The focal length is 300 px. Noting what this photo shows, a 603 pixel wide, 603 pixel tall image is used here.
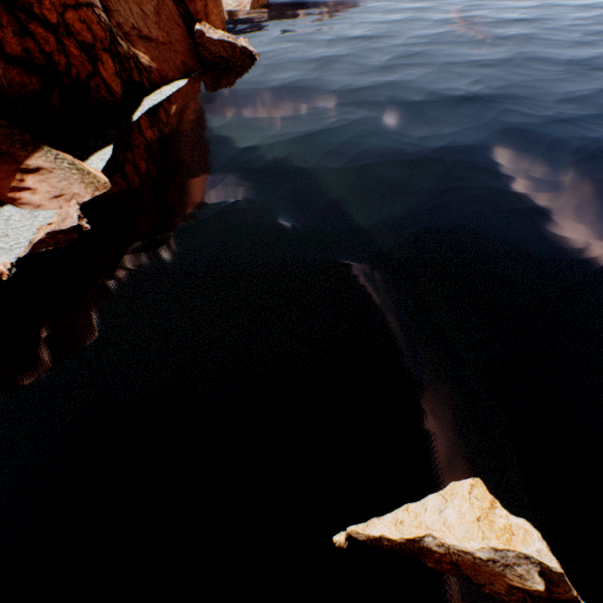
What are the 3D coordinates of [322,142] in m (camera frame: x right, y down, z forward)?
(1.18, -8.81, 16.73)

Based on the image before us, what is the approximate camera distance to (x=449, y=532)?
5414mm

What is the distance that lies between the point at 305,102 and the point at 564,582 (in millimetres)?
24626

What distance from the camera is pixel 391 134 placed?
1706cm

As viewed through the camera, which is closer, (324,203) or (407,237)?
(407,237)

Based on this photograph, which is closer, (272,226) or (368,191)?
(272,226)

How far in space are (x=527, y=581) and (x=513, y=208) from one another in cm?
1221

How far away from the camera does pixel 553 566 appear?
15.7ft

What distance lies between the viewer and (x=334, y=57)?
2792 cm

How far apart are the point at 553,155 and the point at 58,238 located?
22705mm

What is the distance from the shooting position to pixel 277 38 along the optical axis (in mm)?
33875

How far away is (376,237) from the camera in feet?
37.5

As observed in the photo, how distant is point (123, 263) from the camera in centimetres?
1104

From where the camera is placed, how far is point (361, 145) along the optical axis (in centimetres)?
1633

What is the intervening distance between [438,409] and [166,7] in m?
35.5

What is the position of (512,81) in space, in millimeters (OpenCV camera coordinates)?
(15311, -15996, 21922)

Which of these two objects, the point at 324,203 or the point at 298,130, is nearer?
the point at 324,203

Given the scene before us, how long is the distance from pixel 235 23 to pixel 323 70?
85.8ft

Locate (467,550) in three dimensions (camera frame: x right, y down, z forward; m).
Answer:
(2.82, 4.23, 5.12)

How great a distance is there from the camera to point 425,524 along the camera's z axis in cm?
566

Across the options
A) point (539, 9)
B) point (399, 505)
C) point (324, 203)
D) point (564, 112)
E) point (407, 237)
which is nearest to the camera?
point (399, 505)

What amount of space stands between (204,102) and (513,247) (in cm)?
2186

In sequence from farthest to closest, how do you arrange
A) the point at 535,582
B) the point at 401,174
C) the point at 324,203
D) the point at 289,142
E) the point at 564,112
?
the point at 564,112 > the point at 289,142 > the point at 401,174 > the point at 324,203 > the point at 535,582
